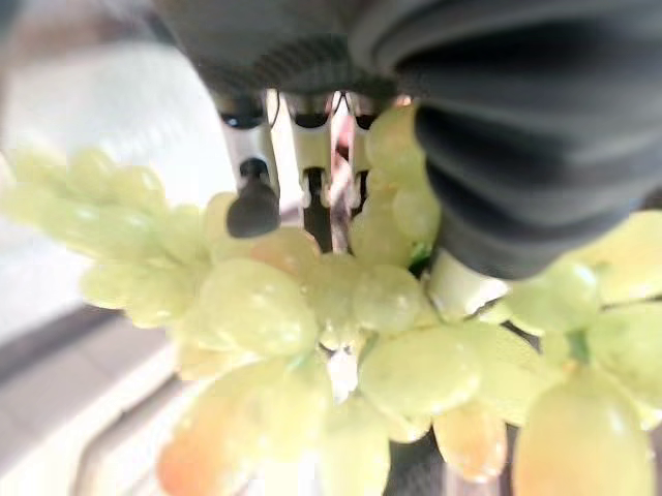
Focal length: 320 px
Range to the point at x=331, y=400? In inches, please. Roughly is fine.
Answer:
Roughly 4 in.
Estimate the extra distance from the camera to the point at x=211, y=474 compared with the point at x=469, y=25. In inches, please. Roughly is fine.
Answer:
Around 1 in, I think.
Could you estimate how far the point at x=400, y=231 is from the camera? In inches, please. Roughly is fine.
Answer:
The camera is 3 in from the point at x=400, y=231.
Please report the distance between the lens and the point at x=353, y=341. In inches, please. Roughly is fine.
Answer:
Depth: 3 in.
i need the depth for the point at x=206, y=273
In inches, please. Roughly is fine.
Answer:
I'd say 3 in.
